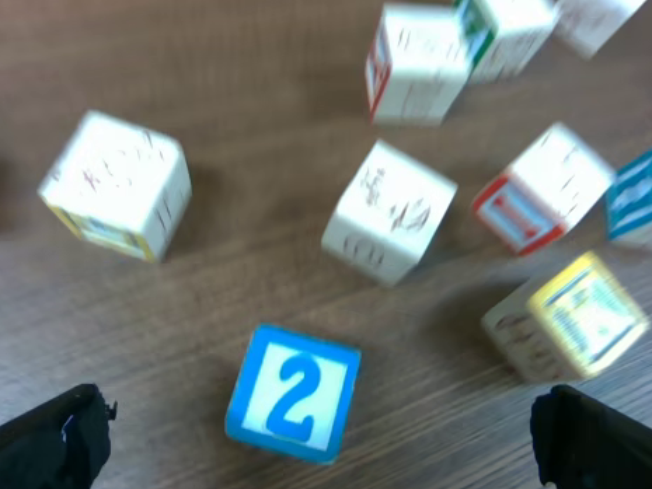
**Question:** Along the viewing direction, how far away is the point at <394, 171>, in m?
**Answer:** It's roughly 0.144 meters from the lens.

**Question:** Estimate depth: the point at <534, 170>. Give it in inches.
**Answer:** About 6.0 inches.

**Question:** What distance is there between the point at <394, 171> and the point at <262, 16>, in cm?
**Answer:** Roughly 10.6 centimeters.

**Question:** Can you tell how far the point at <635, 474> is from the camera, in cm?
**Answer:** I'd estimate 6.8 centimeters.

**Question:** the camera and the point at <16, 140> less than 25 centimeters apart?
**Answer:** Yes.

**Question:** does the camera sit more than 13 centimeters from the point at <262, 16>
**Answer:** Yes.

